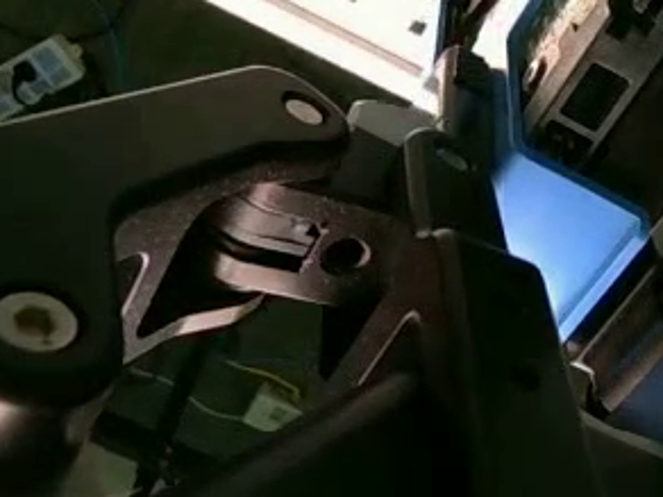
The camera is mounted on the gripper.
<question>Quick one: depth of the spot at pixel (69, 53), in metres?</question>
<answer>1.449 metres</answer>
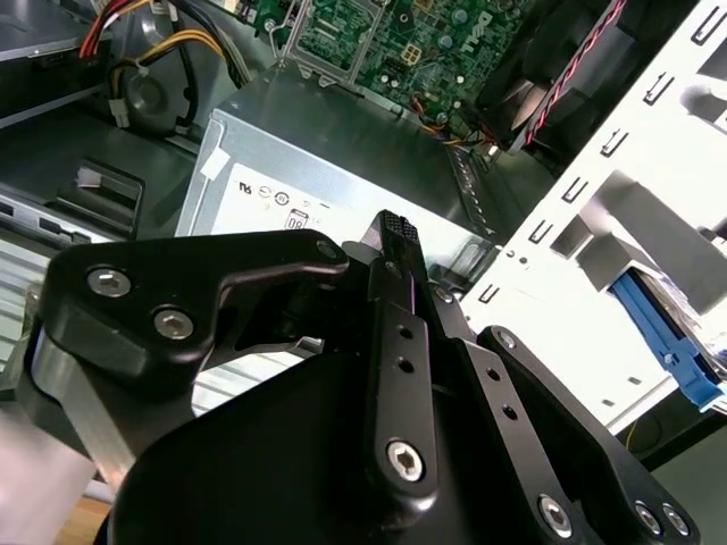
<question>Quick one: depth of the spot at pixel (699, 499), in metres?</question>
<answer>1.668 metres</answer>
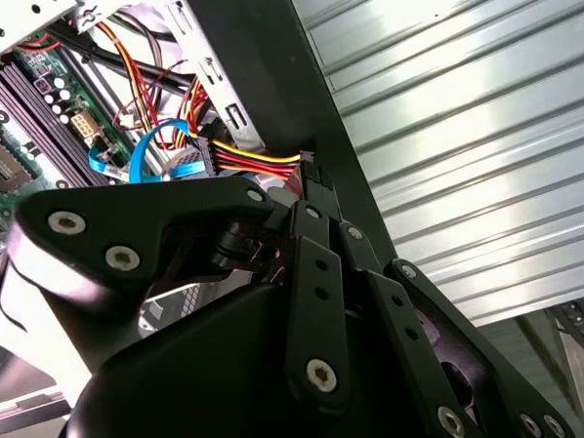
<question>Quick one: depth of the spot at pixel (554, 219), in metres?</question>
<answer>0.408 metres</answer>
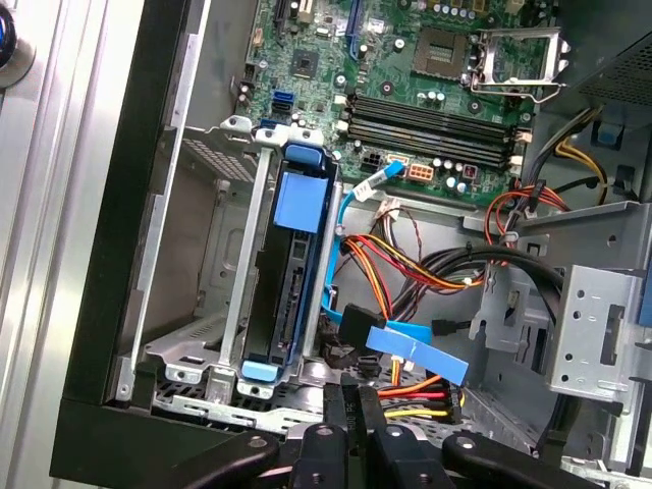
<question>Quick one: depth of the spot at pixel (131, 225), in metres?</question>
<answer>0.177 metres</answer>
